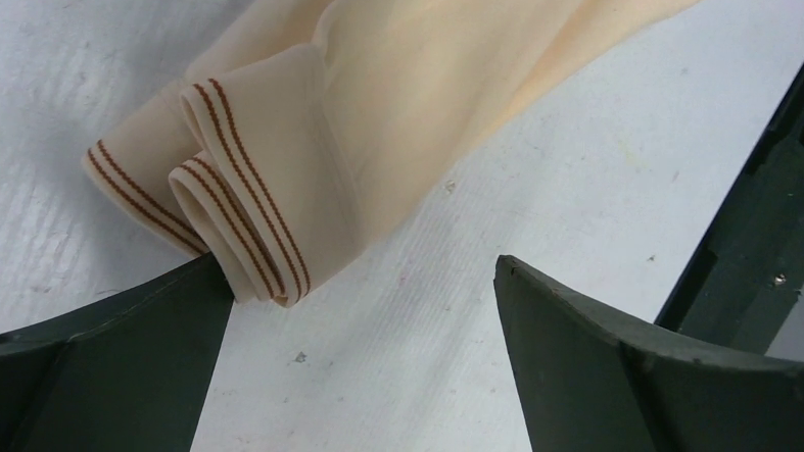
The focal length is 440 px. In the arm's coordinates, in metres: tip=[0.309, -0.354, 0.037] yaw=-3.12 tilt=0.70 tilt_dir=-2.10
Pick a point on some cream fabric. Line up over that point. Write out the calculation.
Cream fabric: pixel (280, 156)
Spot straight below the gripper: (361, 261)
Gap right in the picture ≈ -0.026 m
Gap up in the picture ≈ 0.039 m
Picture right, in the arm's axes = (cos(yaw), sin(yaw)) = (cos(-3.12), sin(-3.12)) = (-1.000, -0.022)
Picture up, in the arm's axes = (-sin(yaw), cos(yaw)) = (0.022, -1.000)
Move = gap right × picture right + gap up × picture up = -0.026 × (-1.000, -0.022) + 0.039 × (0.022, -1.000) = (0.027, -0.038) m
New position = tip + move = (0.309, -0.354) + (0.027, -0.038) = (0.336, -0.392) m
Distance to move = √(0.027² + (-0.038)²) = 0.047 m
Already lined up (within 0.02 m)? 0.047 ≥ 0.02, so no
